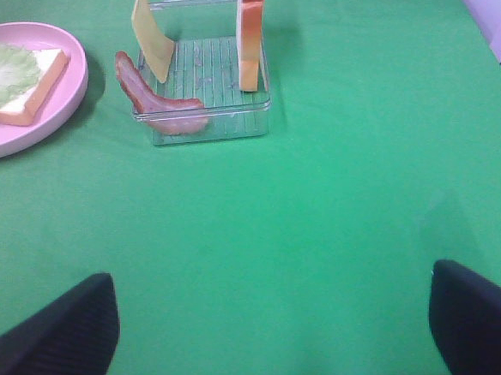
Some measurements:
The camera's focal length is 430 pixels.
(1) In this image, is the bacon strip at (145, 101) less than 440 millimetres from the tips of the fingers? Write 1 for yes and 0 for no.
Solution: 1
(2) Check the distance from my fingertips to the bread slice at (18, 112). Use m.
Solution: 0.42
